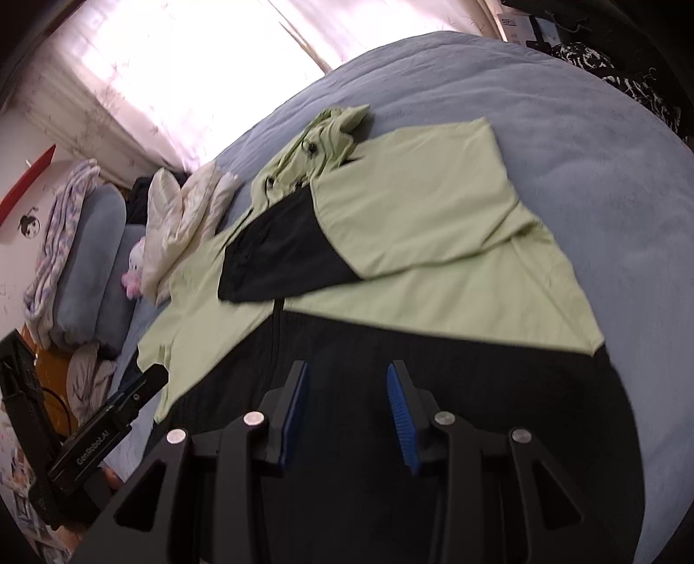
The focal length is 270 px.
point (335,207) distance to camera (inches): 12.3
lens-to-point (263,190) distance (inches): 17.5
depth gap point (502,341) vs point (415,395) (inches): 2.2
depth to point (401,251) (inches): 9.1
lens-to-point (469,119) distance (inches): 11.2
